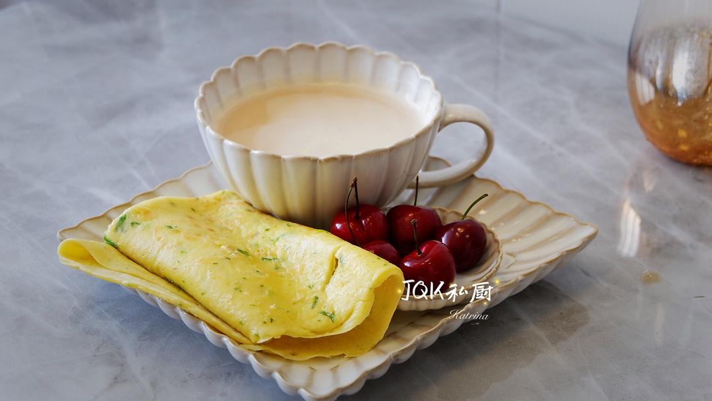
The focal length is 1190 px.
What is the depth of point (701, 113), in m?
0.566
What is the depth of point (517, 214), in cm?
53.5
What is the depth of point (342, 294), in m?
0.458
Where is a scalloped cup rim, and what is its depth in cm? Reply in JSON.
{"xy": [331, 157], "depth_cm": 48.8}
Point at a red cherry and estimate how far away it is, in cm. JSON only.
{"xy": [464, 240], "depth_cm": 48.4}
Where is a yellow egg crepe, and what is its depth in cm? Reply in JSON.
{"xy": [249, 274], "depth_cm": 46.8}
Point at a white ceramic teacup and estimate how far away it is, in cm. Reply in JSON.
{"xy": [331, 173], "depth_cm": 49.3}
